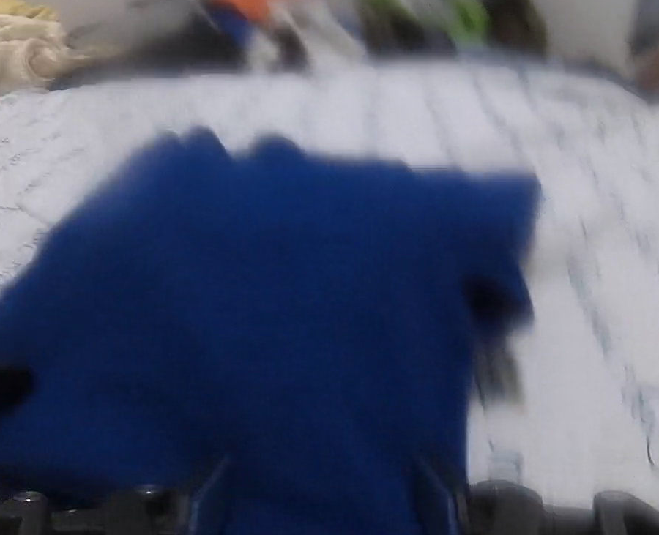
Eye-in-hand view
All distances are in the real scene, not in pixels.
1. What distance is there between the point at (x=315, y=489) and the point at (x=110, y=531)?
3.1 in.
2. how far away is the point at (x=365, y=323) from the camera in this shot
7.6 in.
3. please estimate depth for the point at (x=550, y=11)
94.5 in.
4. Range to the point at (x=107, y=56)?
31.5 in.
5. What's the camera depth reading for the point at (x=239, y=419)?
6.3 in.
